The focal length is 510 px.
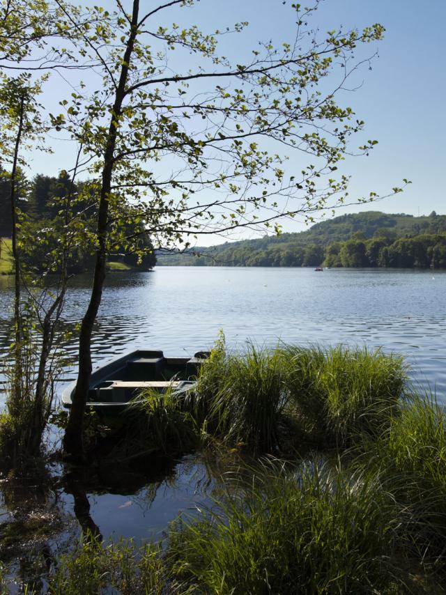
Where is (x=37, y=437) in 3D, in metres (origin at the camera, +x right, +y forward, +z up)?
(-2.41, 6.56, -1.82)

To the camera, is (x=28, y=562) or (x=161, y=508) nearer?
(x=28, y=562)

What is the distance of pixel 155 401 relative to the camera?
7.50 m

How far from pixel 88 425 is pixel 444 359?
13.3 m

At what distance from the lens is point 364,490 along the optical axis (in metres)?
3.76

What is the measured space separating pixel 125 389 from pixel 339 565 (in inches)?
232

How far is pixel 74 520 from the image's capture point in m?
5.57

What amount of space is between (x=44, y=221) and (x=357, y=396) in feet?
16.3

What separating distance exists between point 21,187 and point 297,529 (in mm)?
5873

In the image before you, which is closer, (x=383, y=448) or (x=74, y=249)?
(x=383, y=448)

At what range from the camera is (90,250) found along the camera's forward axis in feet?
20.0

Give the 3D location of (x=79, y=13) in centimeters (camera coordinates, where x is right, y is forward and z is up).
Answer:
(-170, 596, 335)

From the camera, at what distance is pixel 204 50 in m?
5.95

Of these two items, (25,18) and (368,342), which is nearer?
(25,18)

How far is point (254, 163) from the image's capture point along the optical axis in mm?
5840

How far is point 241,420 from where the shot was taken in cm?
755

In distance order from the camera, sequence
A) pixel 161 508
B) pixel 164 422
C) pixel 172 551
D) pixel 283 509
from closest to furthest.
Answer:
pixel 283 509
pixel 172 551
pixel 161 508
pixel 164 422

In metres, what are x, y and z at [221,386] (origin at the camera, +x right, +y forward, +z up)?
(-0.02, 7.90, -1.39)

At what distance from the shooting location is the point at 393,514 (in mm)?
3963

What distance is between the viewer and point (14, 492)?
6008 millimetres

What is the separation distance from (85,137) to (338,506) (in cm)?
439

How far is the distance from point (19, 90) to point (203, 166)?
2.63 m

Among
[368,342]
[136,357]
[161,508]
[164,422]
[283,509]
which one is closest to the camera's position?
[283,509]
